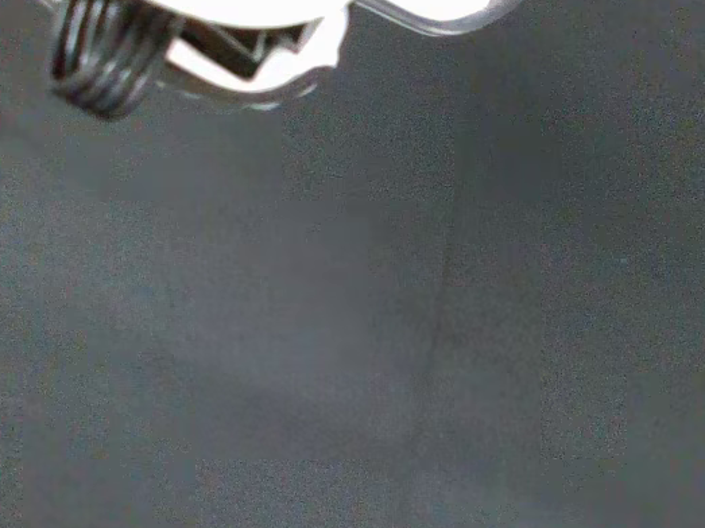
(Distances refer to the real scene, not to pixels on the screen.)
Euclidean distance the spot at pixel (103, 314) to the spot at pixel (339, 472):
11.2 cm.
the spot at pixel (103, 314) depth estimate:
31.7 cm.
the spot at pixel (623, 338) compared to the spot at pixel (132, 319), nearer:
The spot at pixel (132, 319).
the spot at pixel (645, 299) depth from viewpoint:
48.0 cm.
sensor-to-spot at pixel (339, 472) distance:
33.6 cm.
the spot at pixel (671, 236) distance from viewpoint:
52.2 cm.
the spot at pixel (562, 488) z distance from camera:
38.8 cm.
